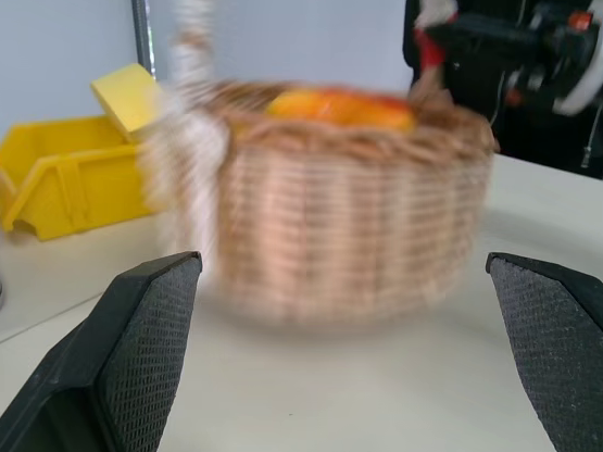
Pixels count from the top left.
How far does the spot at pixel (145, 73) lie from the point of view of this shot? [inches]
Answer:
16.4in.
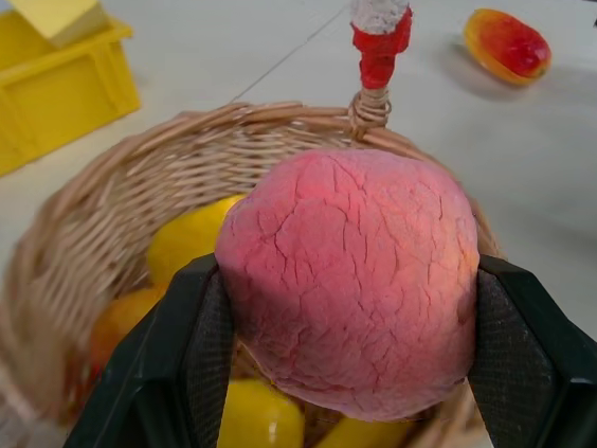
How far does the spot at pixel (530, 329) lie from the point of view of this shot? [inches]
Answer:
2.6in.
